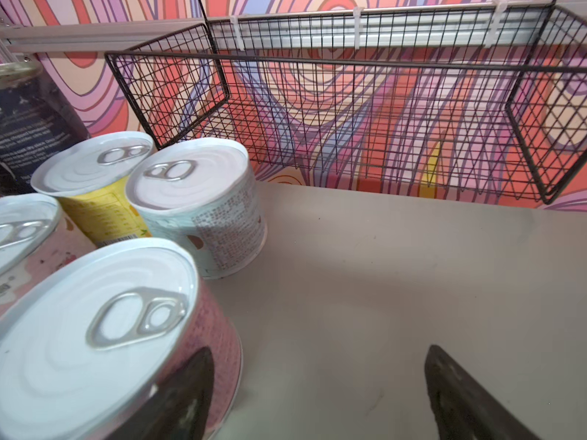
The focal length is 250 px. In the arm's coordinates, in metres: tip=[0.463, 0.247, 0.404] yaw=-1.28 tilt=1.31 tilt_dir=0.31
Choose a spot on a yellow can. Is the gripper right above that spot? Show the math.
Yellow can: at (83, 176)
Going straight down, the gripper lands at: (319, 394)
Gap right in the picture ≈ -0.152 m
Gap up in the picture ≈ 0.107 m
Picture right, in the arm's axes = (cos(yaw), sin(yaw)) = (cos(-1.28), sin(-1.28)) = (0.287, -0.958)
Picture up, in the arm's axes = (-sin(yaw), cos(yaw)) = (0.958, 0.287)
Move = gap right * picture right + gap up * picture up = -0.152 * (0.287, -0.958) + 0.107 * (0.958, 0.287) = (0.059, 0.176) m
Goal = tip + move = (0.463, 0.247) + (0.059, 0.176) = (0.522, 0.423) m
Distance to move = sqrt(0.059^2 + 0.176^2) = 0.186 m
Lined up (within 0.02 m)? 0.186 >= 0.02, so no
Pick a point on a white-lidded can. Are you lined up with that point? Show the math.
White-lidded can: at (191, 188)
Going straight down, the gripper lands at: (319, 394)
Gap right in the picture ≈ -0.069 m
Gap up in the picture ≈ 0.085 m
Picture right, in the arm's axes = (cos(yaw), sin(yaw)) = (cos(-1.28), sin(-1.28)) = (0.287, -0.958)
Picture up, in the arm's axes = (-sin(yaw), cos(yaw)) = (0.958, 0.287)
Move = gap right * picture right + gap up * picture up = -0.069 * (0.287, -0.958) + 0.085 * (0.958, 0.287) = (0.062, 0.090) m
Goal = tip + move = (0.463, 0.247) + (0.062, 0.090) = (0.525, 0.337) m
Distance to move = sqrt(0.062^2 + 0.090^2) = 0.109 m
Lined up (within 0.02 m)? 0.109 >= 0.02, so no
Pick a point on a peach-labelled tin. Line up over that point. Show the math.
Peach-labelled tin: at (29, 239)
Going straight down, the gripper lands at: (319, 394)
Gap right in the picture ≈ -0.142 m
Gap up in the picture ≈ 0.052 m
Picture right, in the arm's axes = (cos(yaw), sin(yaw)) = (cos(-1.28), sin(-1.28)) = (0.287, -0.958)
Picture up, in the arm's axes = (-sin(yaw), cos(yaw)) = (0.958, 0.287)
Move = gap right * picture right + gap up * picture up = -0.142 * (0.287, -0.958) + 0.052 * (0.958, 0.287) = (0.009, 0.151) m
Goal = tip + move = (0.463, 0.247) + (0.009, 0.151) = (0.472, 0.398) m
Distance to move = sqrt(0.009^2 + 0.151^2) = 0.151 m
Lined up to begin with (within 0.02 m)? 0.151 >= 0.02, so no
